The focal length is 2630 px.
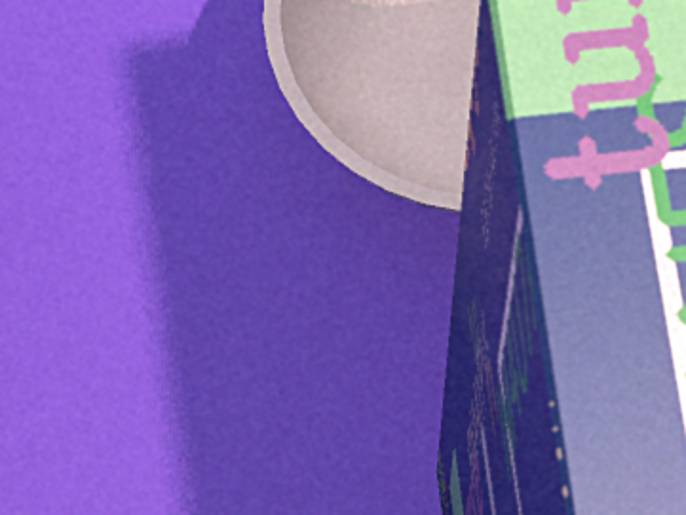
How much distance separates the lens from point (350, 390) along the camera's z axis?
0.47 m

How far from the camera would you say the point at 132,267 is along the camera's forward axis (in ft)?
1.57

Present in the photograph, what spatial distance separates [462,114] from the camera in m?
0.49

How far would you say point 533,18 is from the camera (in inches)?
11.65

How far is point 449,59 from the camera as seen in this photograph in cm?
49.0

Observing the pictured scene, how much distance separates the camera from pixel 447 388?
417mm

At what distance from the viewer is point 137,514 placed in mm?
459

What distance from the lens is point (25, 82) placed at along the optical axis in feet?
1.62
